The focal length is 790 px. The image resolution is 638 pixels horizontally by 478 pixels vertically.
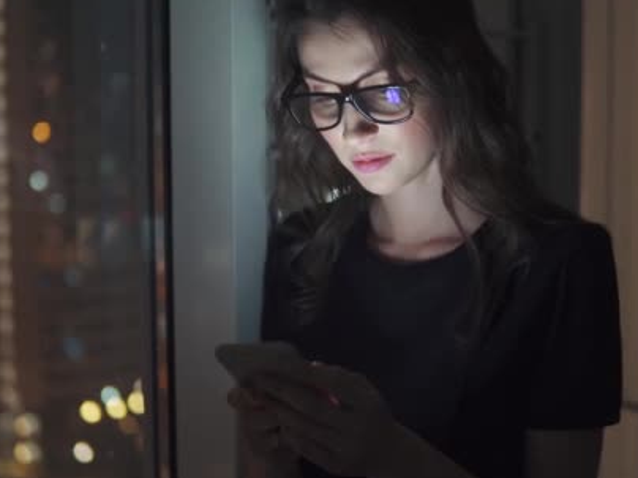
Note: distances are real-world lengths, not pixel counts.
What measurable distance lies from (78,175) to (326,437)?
44 cm

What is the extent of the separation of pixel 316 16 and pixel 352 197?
0.27 metres

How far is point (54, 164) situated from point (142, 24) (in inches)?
8.0

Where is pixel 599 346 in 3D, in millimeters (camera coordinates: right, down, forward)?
(311, 119, 869)

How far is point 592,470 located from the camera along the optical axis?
0.88m

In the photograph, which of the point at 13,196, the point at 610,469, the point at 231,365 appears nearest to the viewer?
the point at 231,365

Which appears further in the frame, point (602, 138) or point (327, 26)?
point (602, 138)

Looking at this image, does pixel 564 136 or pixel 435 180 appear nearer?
pixel 435 180

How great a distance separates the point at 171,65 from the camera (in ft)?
3.10

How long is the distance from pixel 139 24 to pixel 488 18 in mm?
465

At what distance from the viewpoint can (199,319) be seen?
3.21 feet

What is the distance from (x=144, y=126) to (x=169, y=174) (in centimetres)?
7

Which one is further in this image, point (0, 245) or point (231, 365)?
point (0, 245)

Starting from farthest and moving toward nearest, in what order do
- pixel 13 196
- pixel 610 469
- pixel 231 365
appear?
1. pixel 610 469
2. pixel 13 196
3. pixel 231 365

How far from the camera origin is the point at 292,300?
3.35 ft

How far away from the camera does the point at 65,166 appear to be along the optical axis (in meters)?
0.99

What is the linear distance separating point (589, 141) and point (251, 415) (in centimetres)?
60

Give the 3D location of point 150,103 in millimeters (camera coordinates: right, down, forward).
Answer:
(-202, -164, 962)

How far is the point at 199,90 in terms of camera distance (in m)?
0.93

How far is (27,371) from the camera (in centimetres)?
102

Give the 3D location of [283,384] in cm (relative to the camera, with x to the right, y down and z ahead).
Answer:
(-4, 15, 82)

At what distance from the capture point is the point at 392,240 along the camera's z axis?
100 cm

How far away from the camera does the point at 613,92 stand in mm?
1093
